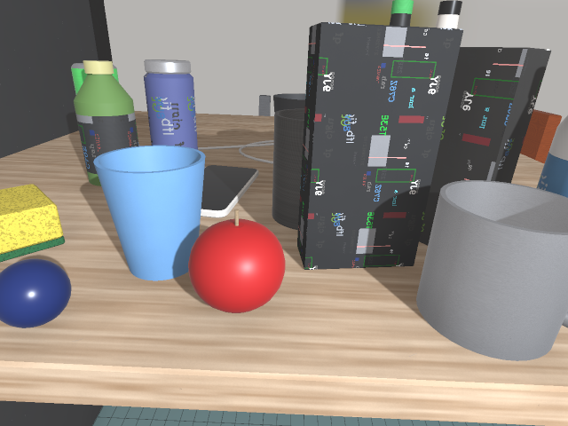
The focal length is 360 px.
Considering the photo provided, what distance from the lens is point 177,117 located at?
18.15 inches

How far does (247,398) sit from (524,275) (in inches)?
6.23

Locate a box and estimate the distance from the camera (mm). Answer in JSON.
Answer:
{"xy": [371, 140], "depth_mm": 245}

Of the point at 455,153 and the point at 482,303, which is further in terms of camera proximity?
the point at 455,153

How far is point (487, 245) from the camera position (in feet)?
0.612

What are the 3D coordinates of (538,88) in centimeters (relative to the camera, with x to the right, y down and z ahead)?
(18.4, -9.0, 26.0)

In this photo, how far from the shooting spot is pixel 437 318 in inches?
8.71

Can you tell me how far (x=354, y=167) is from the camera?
0.251 metres

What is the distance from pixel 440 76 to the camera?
0.233 metres

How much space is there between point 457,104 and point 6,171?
1.758ft

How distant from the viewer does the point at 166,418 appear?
1.006m

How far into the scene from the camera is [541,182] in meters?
0.244

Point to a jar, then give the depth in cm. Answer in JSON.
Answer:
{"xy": [170, 103], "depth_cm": 45.2}

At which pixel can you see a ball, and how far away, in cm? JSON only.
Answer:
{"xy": [33, 293], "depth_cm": 19.7}

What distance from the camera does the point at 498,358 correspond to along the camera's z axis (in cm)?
20.4

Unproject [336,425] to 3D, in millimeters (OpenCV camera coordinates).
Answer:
(147, 594, 1005)

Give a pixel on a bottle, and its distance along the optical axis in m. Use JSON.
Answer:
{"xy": [103, 114], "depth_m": 0.403}

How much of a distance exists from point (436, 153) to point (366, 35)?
9.5cm

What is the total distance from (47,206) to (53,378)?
0.150 metres

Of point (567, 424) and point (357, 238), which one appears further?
point (357, 238)
